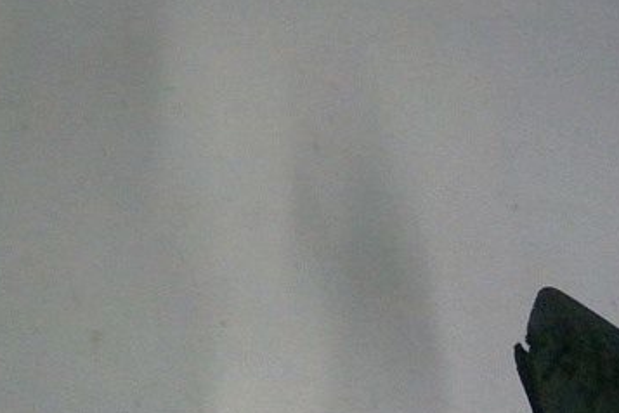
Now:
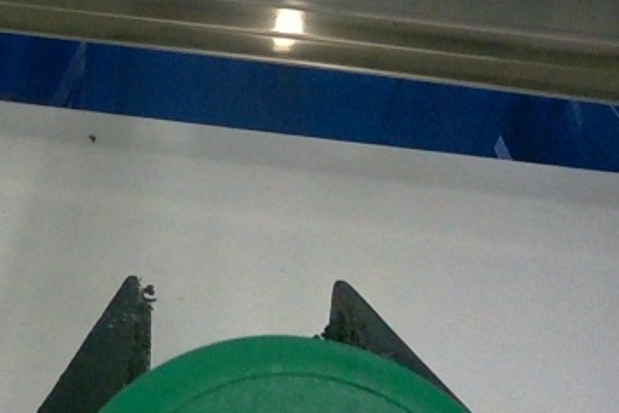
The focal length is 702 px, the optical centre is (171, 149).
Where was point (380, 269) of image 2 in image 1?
[466, 45]
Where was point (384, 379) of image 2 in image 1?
on the gripper
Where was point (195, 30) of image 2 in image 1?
out of view
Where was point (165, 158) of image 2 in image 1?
out of view
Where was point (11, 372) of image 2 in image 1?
out of view
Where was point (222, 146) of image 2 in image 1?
out of view
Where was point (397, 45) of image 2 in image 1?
out of view
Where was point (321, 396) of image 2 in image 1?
on the gripper
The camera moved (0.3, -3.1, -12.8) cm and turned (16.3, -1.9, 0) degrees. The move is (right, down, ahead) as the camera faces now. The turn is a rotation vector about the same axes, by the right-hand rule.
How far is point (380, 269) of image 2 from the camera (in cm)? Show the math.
Match in image 1: (466, 45)
Lens distortion: small
Without the rotation = (466, 45) rotated by (-16.3, 1.9, 0) degrees = (493, 246)
Shift in x = 493 - 380 = 113 px
Pixels from centre = 493 - 171 = 322 px
Depth = (focal length * move right - pixels from centre * move ahead) / shift = (702 * 0.3 - 322 * (-12.8)) / 113 = (210.6 - (-4121.6)) / 113 = 4332.2 / 113 = 38.3 cm
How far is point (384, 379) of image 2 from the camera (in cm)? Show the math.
Match in image 1: it moves with the camera, so can't triangulate
Depth by eye ~ 7.9 cm
